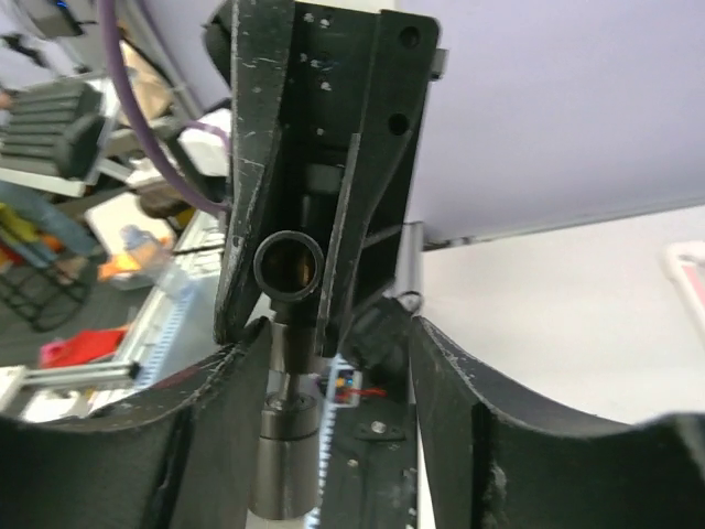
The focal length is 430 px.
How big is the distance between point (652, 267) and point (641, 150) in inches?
7.62

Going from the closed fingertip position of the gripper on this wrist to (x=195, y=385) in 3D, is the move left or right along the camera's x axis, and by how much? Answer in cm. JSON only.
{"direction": "left", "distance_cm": 2.8}

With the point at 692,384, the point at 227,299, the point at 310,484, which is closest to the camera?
the point at 227,299

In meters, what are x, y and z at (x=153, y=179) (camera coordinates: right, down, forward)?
(-0.597, -0.268, 1.290)

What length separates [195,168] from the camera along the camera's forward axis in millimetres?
488

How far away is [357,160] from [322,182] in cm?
2.7

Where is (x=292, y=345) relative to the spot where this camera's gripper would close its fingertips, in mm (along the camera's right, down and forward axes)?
(-18, 8, 8)

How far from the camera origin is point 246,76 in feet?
0.481

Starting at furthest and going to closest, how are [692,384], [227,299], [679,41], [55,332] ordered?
[55,332], [679,41], [692,384], [227,299]

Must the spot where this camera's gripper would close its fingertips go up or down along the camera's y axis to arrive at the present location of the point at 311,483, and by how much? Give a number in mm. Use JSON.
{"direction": "down", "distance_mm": 61}

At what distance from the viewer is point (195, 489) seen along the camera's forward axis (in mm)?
73

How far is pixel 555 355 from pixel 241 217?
0.519 metres

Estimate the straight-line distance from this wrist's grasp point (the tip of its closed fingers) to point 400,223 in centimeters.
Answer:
5.1

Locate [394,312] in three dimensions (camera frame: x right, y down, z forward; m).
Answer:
(0.050, 0.052, 0.506)

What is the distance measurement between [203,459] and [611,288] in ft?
2.049

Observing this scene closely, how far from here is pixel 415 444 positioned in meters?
0.519

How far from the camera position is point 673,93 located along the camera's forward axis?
58.1 centimetres

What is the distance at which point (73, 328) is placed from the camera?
2449 millimetres

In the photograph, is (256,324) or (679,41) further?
(679,41)

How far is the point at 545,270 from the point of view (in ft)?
2.079

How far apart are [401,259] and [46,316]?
2.759m

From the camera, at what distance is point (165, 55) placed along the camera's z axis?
2.041ft

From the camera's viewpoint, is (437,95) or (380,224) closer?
(380,224)

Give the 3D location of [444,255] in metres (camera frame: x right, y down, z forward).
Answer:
(0.155, -0.022, 0.728)

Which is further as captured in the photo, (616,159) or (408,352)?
(616,159)

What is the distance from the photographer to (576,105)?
2.005 feet

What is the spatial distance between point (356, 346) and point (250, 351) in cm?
38.1
